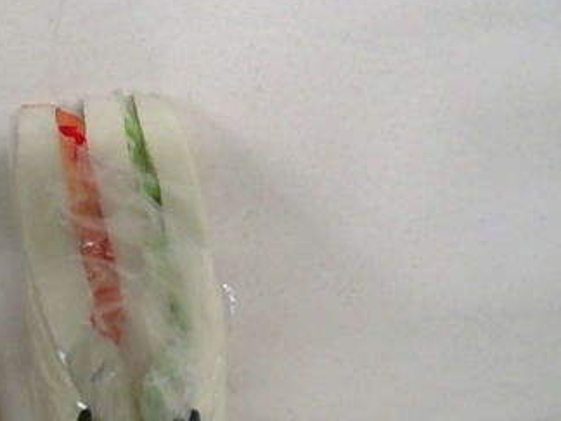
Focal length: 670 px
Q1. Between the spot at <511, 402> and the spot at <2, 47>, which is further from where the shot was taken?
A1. the spot at <511, 402>

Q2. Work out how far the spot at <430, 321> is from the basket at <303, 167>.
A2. not found

